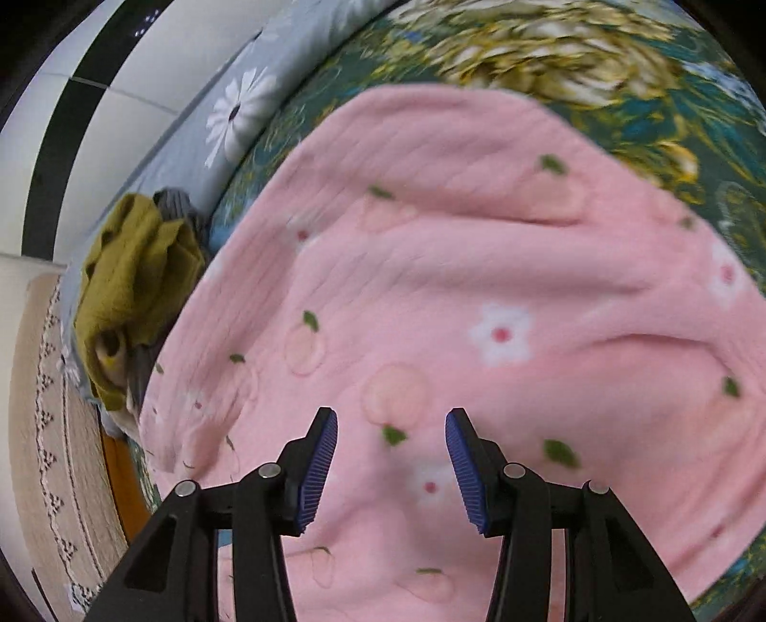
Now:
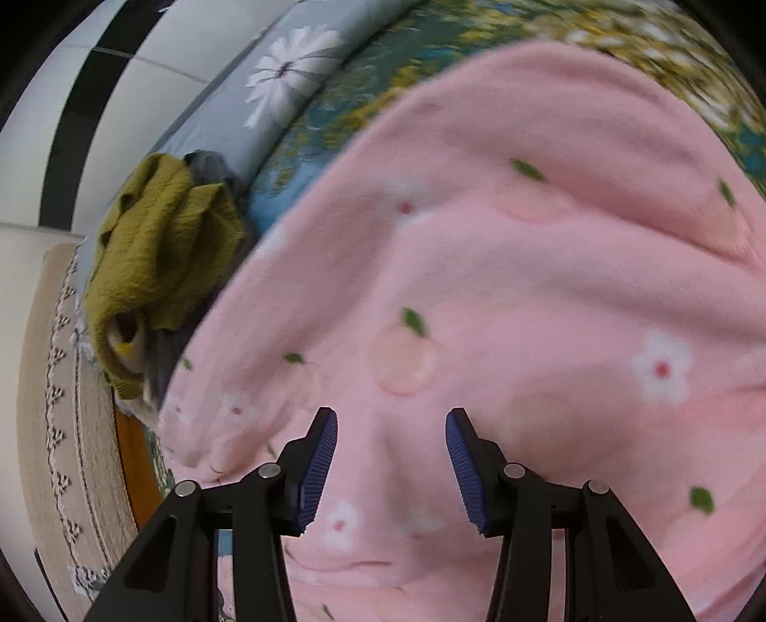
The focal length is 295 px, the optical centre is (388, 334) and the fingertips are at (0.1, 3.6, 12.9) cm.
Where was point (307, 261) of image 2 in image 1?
[239, 281]
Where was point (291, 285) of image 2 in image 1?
[229, 300]
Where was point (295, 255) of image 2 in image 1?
[230, 276]
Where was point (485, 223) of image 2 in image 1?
[353, 238]
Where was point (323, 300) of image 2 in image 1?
[252, 312]
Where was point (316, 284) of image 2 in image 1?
[246, 298]
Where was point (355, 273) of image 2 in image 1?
[272, 287]
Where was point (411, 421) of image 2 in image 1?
[309, 395]
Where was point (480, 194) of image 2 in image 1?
[350, 216]
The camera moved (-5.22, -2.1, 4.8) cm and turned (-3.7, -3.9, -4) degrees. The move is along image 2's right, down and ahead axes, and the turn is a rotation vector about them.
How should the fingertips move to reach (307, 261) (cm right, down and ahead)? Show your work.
Same point in image 1: (239, 281)
Lens distortion: too large to triangulate
Depth ≈ 16.3 cm
Right of the camera ≈ -4.7 cm
Down from the camera ≈ -4.2 cm
Offset = (right, down, depth) - fingertips = (-4.7, -4.2, 16.3) - (0.1, 3.6, 12.9) = (-4.8, -7.8, 3.4) cm
If I closed now, would that point be between the fingertips? no
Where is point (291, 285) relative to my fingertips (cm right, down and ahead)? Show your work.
Same point in image 1: (229, 300)
Lens distortion: too large to triangulate
Depth ≈ 17.0 cm
Right of the camera ≈ -5.8 cm
Down from the camera ≈ -3.0 cm
Offset = (right, down, depth) - fingertips = (-5.8, -3.0, 17.0) - (0.1, 3.6, 12.9) = (-5.9, -6.6, 4.1) cm
If I closed now, would that point be between the fingertips? no
